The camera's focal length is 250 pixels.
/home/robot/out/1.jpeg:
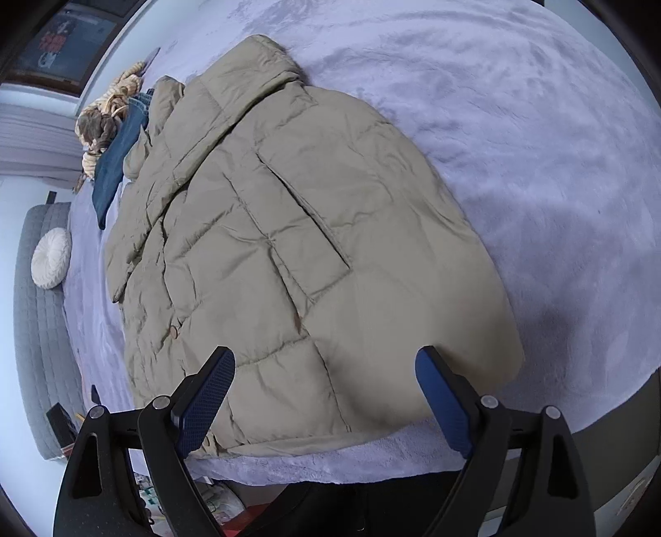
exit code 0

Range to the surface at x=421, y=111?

15.5 cm

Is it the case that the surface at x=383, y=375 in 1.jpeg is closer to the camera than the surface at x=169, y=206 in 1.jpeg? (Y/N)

Y

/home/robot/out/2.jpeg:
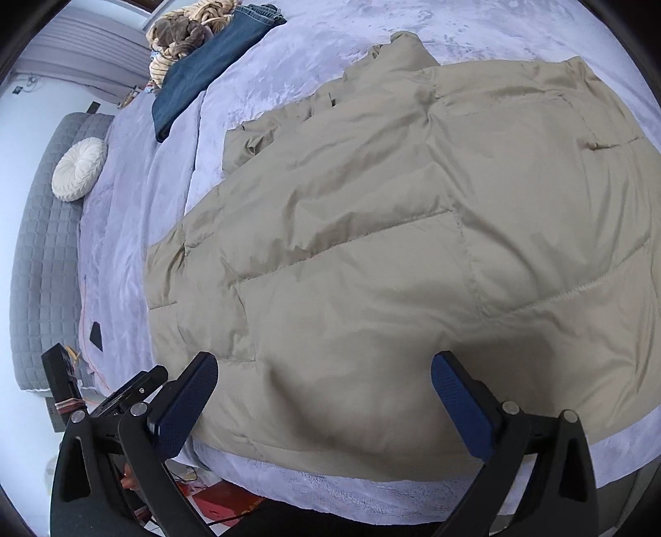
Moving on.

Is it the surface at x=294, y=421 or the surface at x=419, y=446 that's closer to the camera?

the surface at x=419, y=446

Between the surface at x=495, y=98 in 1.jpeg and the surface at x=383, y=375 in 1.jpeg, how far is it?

21.5 cm

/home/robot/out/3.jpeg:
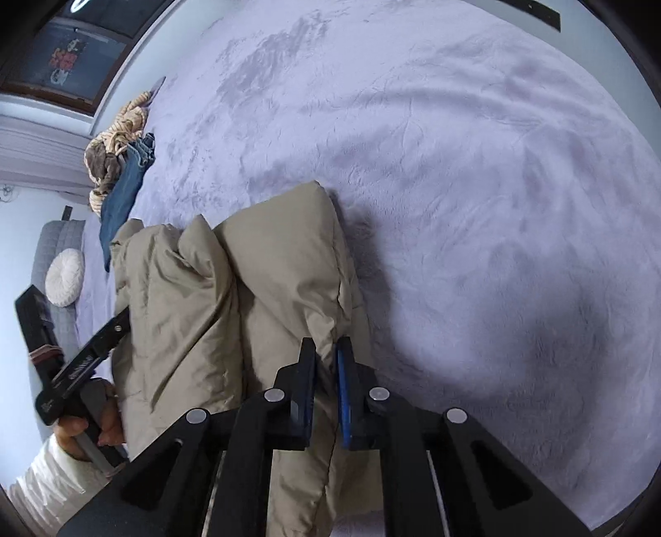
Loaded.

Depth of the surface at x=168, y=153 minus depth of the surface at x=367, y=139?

24.0 cm

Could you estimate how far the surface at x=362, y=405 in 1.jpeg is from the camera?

14.5 cm

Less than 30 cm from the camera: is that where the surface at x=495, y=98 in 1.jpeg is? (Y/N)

Y

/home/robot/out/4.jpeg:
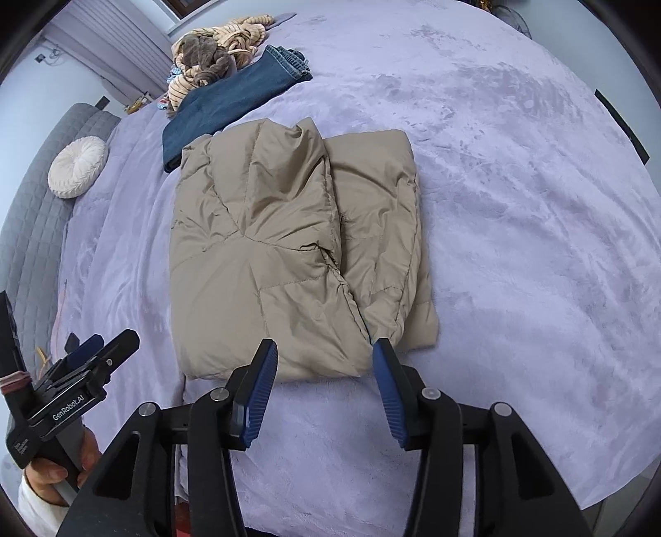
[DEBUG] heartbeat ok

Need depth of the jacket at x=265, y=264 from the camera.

20.4 cm

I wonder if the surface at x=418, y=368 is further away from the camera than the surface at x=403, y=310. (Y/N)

Y

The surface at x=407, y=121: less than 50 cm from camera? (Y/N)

Y

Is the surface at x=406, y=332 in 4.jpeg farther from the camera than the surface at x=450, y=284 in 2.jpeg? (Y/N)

Y

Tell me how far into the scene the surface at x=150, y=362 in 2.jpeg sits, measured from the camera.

36.9 cm

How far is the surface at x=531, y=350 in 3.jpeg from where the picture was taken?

10.0 cm

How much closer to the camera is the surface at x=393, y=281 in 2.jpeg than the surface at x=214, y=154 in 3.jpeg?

19.2 cm

